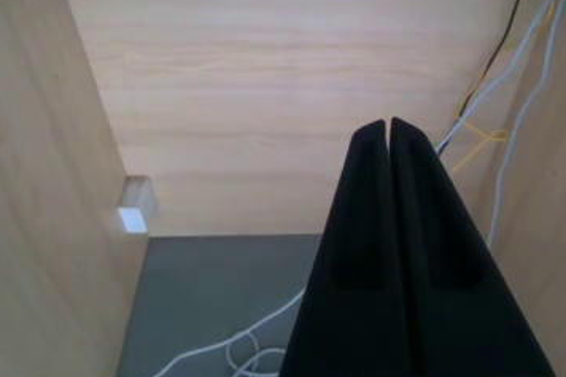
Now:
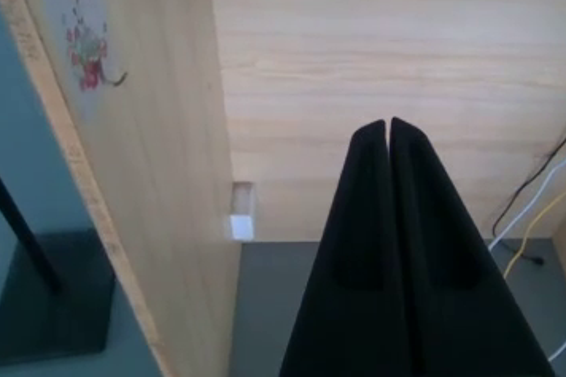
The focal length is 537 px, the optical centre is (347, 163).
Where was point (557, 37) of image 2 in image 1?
[420, 26]
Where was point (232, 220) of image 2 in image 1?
[122, 215]
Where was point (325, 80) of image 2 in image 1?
[195, 71]
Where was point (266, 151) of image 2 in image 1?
[153, 143]
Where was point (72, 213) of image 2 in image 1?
out of view
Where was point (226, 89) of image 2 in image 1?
[99, 81]
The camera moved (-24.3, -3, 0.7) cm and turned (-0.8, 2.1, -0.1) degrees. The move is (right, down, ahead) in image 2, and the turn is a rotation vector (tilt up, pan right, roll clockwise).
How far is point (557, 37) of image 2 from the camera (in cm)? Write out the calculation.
Match in image 1: (420, 26)
Lens distortion: small
With the camera's turn undone = (420, 26) rotated by (0.8, -2.1, 0.1) degrees = (401, 19)
Parallax in x = 401 - 557 = -156 px
Pixels from centre = 401 - 347 = 54 px
Depth = (focal length · move right - pixels from centre · move ahead) / parallax = (537 · (-24.3) - 54 · 0.7) / (-156) = (-13049.1 - 37.8) / (-156) = -13086.9 / (-156) = 83.9 cm
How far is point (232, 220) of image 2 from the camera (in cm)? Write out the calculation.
Match in image 1: (122, 215)
Lens distortion: small
With the camera's turn undone = (122, 215) rotated by (0.8, -2.1, 0.1) degrees = (99, 208)
Parallax in x = 99 - 232 = -133 px
Pixels from centre = 99 - 347 = -248 px
Depth = (focal length · move right - pixels from centre · move ahead) / parallax = (537 · (-24.3) - (-248) · 0.7) / (-133) = (-13049.1 - (-173.6)) / (-133) = -12875.5 / (-133) = 96.8 cm
